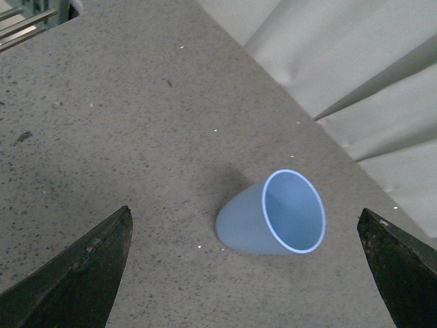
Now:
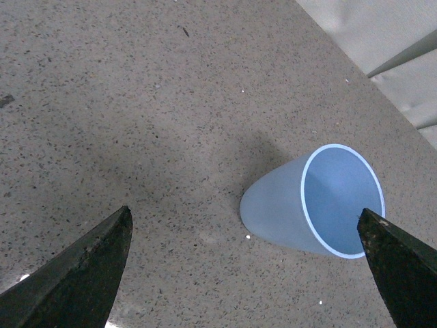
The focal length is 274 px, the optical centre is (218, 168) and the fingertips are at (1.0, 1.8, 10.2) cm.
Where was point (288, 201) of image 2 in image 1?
[254, 216]
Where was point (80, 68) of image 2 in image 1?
[86, 111]
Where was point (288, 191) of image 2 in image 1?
[253, 206]
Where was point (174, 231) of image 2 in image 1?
[162, 244]
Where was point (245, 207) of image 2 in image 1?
[220, 223]
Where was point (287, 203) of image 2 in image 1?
[253, 217]
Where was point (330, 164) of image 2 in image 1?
[284, 185]
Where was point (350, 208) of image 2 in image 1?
[302, 221]
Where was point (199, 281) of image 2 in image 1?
[183, 287]
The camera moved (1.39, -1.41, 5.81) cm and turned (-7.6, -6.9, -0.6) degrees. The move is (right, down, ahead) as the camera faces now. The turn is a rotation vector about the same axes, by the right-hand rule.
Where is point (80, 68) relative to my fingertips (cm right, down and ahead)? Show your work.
In image 1: (86, 111)
Lens distortion: small
Corrected for the turn = (86, 111) rotated by (7.6, 6.9, 0.6) degrees = (121, 74)
Disparity in x = 121 − 80 = 41 px
Pixels from centre = 121 − 218 = -97 px
Depth = (focal length × move right − pixels from centre × move ahead) / disparity = (274 × 1.39 − (-97) × 5.81) / 41 = (380.86 − (-563.57)) / 41 = 944.43 / 41 = 23.0 cm
Right of the camera = (x − centre x) × depth / focal length = (80 − 218) × 23.0 / 274 = -11.6 cm
Down from the camera = (y − centre y) × depth / focal length = (68 − 168) × 23.0 / 274 = -8.4 cm
From the fingertips = (right, down, depth) − fingertips = (-11.6, -8.4, 23.0) − (1.0, 1.8, 10.2) = (-12.6, -10.2, 12.8) cm
Between the fingers? no
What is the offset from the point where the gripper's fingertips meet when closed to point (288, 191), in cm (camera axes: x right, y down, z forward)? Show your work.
In image 1: (253, 206)
Lens distortion: small
Corrected for the turn = (253, 206) rotated by (7.6, 6.9, 0.6) degrees = (287, 170)
Disparity in y = 170 − 191 = -21 px
Pixels from centre = 170 − 168 = 2 px
Depth = (focal length × move down − pixels from centre × move ahead) / disparity = (274 × (-1.41) − 2 × 5.81) / (-21) = (-386.34 − 11.62) / (-21) = -397.96 / (-21) = 19.0 cm
Right of the camera = (x − centre x) × depth / focal length = (288 − 218) × 19.0 / 274 = 4.9 cm
Down from the camera = (y − centre y) × depth / focal length = (191 − 168) × 19.0 / 274 = 1.6 cm
From the fingertips = (right, down, depth) − fingertips = (4.9, 1.6, 19.0) − (1.0, 1.8, 10.2) = (3.9, -0.2, 8.8) cm
Between the fingers? no
